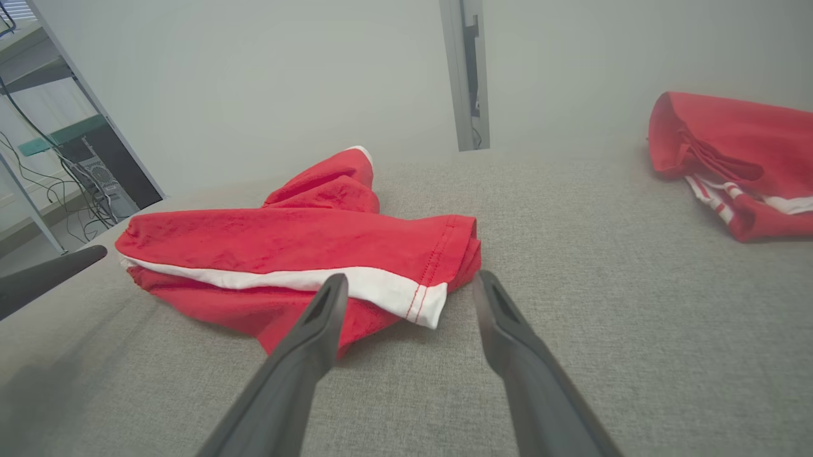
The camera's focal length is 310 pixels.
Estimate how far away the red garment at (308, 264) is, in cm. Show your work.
Real span ≈ 21.8 cm
Endpoints: (175, 306), (463, 216)
Apparent span = √((463 - 175)² + (306 - 216)²) = 302 px
Depth = focal length · real span / apparent span = 310 · 21.8 / 302 = 22.4 cm
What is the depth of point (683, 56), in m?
0.507
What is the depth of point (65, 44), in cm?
73.2
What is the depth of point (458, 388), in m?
0.160
